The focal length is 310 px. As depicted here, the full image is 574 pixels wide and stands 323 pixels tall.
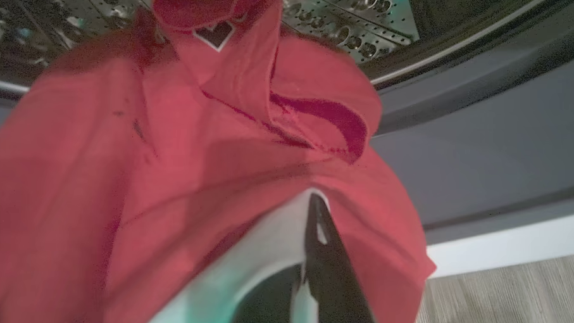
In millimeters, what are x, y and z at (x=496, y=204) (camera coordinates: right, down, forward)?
(89, 18, 125)

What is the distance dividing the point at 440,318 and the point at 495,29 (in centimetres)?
46.3

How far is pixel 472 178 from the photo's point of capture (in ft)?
0.432

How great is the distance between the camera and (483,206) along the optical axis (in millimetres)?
128

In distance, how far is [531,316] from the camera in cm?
47.4

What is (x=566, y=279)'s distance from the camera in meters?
0.503

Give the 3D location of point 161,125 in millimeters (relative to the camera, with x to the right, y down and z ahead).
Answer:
(-57, -16, 146)

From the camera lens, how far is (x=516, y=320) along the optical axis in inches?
18.48

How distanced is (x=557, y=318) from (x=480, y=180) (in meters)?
0.573

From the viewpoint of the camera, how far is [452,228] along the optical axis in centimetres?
13.7

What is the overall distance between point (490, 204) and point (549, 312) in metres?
0.556

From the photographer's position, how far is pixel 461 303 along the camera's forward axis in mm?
474

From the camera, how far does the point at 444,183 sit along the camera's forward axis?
0.457 feet
